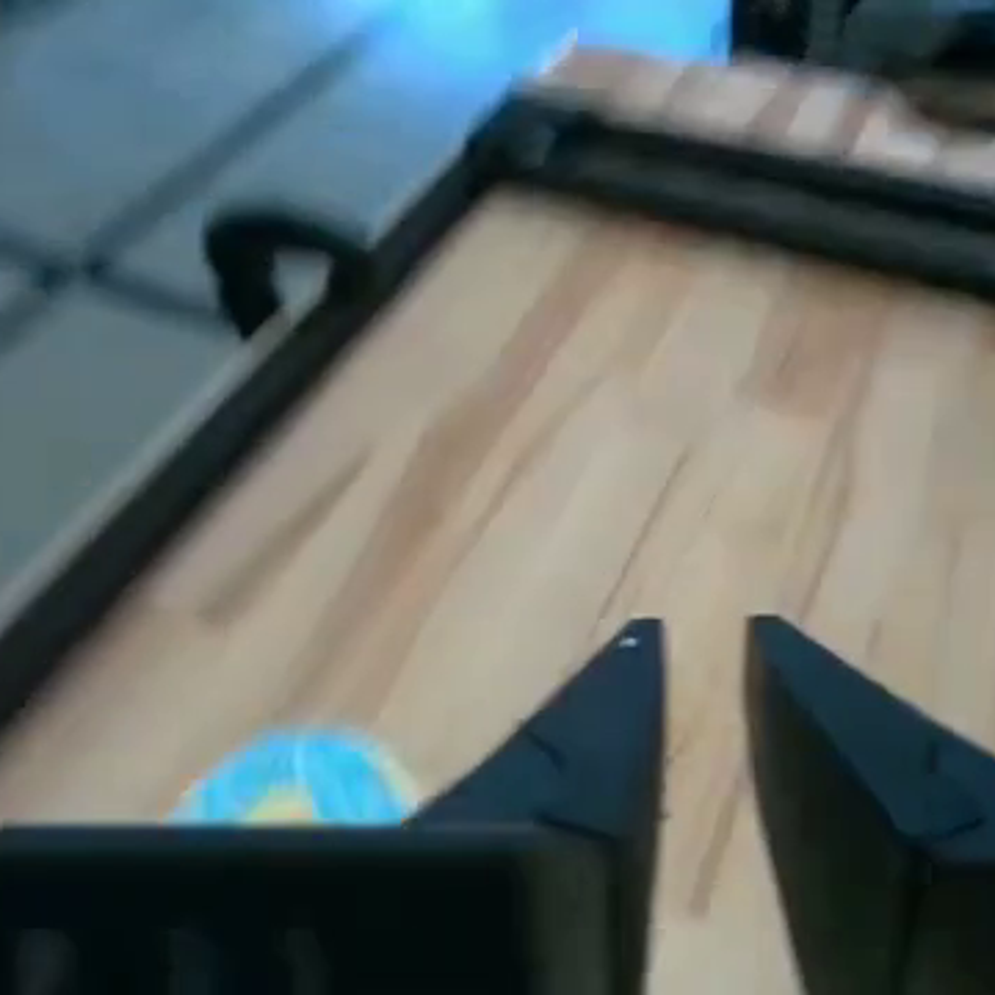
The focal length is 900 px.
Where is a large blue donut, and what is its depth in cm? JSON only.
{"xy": [305, 780], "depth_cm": 26.9}
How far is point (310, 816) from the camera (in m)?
0.262
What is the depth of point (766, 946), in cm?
26.3
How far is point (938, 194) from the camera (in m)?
0.452
